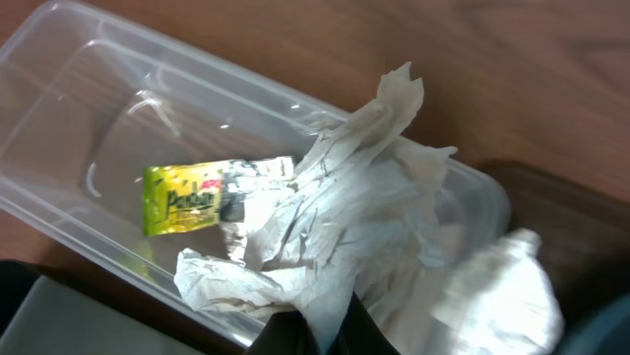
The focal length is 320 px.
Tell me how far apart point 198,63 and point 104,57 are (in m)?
0.111

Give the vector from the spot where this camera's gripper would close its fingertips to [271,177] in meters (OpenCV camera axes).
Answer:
(-0.037, -0.034, 0.167)

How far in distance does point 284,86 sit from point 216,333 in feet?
0.718

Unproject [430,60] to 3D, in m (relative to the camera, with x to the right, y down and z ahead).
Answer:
(0.108, -0.112, 0.304)

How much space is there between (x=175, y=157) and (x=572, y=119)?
35.6 centimetres

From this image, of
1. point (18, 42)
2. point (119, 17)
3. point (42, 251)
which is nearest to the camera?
point (18, 42)

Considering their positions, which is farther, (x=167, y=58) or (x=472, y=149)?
(x=472, y=149)

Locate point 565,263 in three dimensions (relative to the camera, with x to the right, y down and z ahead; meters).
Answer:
(0.196, 0.067, 0.250)

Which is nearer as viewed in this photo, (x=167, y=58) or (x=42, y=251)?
(x=167, y=58)

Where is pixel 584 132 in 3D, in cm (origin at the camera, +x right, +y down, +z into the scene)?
(23.6, -4.0, 28.0)

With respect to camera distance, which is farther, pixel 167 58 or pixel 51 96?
pixel 51 96

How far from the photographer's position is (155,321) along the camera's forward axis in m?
0.247

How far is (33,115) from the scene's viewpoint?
0.229m

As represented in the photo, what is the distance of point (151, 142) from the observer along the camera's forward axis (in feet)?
0.943

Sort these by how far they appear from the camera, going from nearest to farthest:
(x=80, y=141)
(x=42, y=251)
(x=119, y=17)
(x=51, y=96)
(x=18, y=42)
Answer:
(x=18, y=42)
(x=51, y=96)
(x=42, y=251)
(x=80, y=141)
(x=119, y=17)

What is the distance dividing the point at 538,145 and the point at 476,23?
13.4cm

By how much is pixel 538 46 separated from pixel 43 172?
473 millimetres

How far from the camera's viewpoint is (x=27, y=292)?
25.4 centimetres

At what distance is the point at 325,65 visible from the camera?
12.05 inches

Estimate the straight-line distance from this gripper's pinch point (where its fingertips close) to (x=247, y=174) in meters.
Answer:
0.182

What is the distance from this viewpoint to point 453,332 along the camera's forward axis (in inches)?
8.79

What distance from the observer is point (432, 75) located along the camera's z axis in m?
0.300

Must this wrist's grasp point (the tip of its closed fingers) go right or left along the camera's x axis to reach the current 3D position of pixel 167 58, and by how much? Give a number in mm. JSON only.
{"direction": "left", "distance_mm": 100}

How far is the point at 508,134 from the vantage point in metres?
0.282

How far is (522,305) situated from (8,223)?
41.3cm

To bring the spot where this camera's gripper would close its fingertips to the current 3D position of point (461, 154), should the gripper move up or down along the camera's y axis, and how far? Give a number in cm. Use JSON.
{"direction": "up", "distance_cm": 5.5}

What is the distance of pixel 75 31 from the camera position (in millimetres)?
225
